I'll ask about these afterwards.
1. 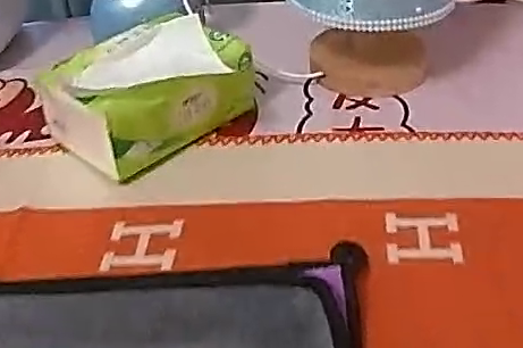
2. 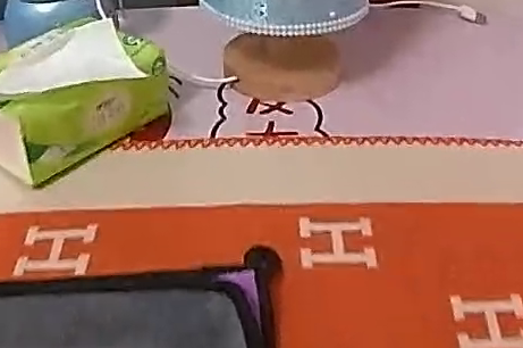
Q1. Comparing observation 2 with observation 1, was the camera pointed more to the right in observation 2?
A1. yes

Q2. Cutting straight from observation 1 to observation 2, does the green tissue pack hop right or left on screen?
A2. left

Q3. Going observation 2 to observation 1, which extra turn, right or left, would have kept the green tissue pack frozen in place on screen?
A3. right

